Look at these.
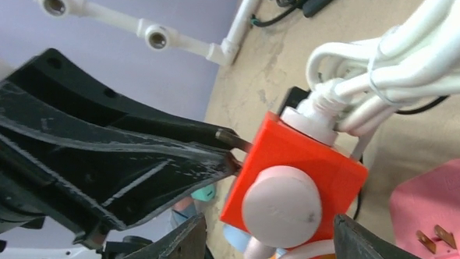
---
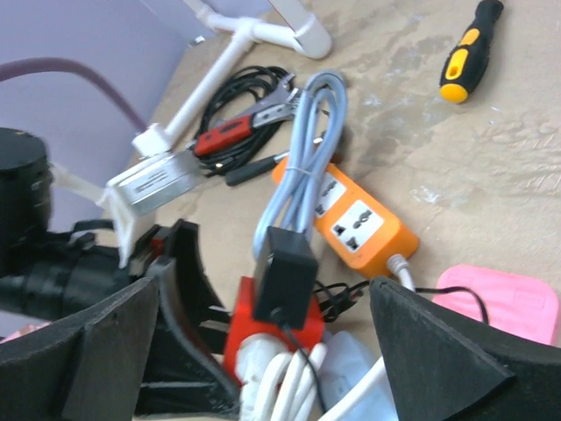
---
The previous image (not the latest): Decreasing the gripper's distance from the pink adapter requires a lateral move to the right.
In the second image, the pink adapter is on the right.
